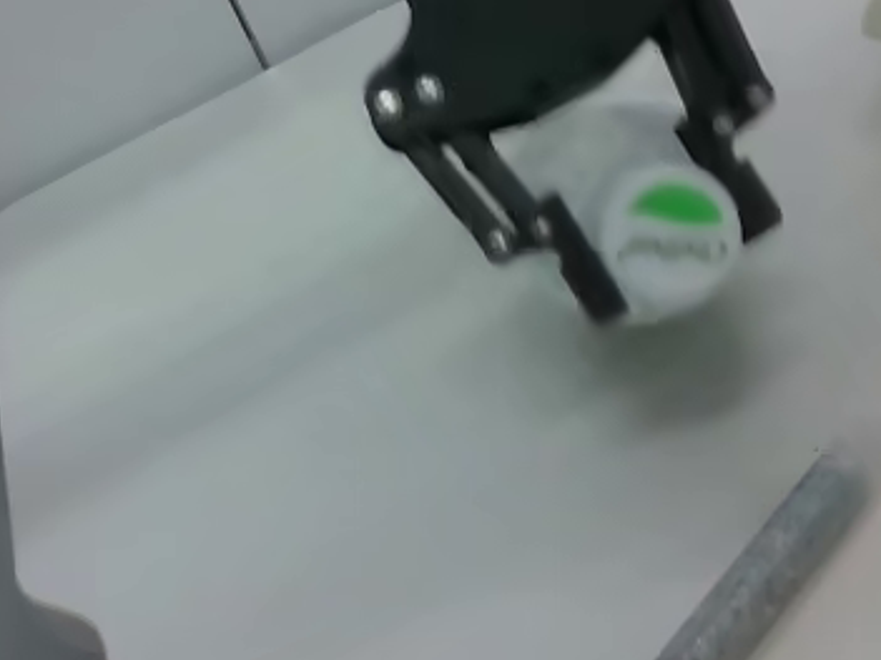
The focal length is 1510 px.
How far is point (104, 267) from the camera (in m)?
0.709
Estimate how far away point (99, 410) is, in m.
0.583
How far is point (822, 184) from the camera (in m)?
0.502
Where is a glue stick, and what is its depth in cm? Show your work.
Location: (671, 247)
Edge pixels: (588, 238), (693, 161)
Size in the image = sqrt((693 - 588)^2 + (238 - 161)^2) = 130 px
True size ≈ 3.3 cm
Distance = focal length * true size / size in the image = 1510 * 3.3 / 130 = 38.3 cm
